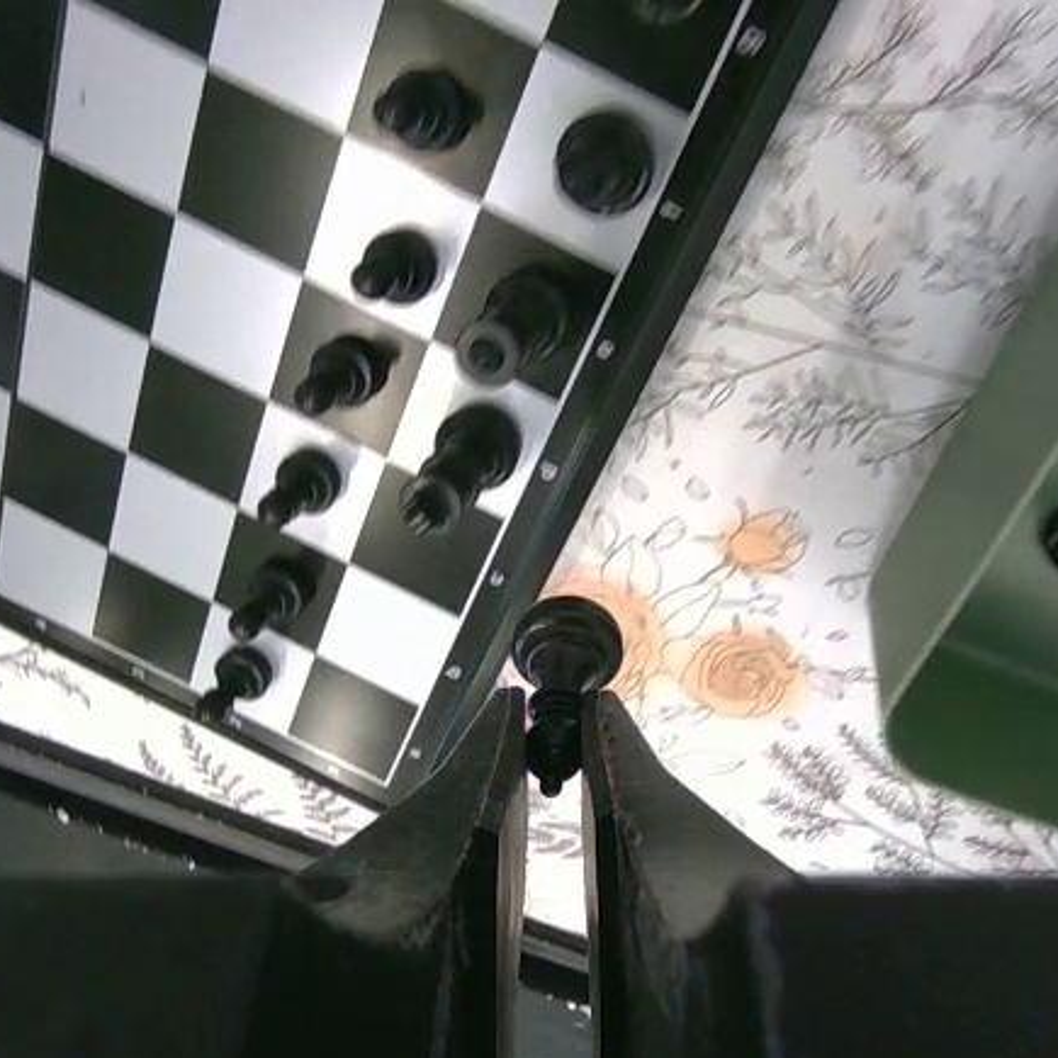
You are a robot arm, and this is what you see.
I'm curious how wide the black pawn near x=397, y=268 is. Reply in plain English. The span of the black pawn near x=397, y=268 from edge to edge is 1.7 cm.
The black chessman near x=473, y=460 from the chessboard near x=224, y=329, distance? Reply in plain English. distance from the black chessman near x=473, y=460 to the chessboard near x=224, y=329 is roughly 7.0 cm
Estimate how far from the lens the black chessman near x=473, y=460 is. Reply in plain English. The estimated depth of the black chessman near x=473, y=460 from the camera is 20.4 cm.
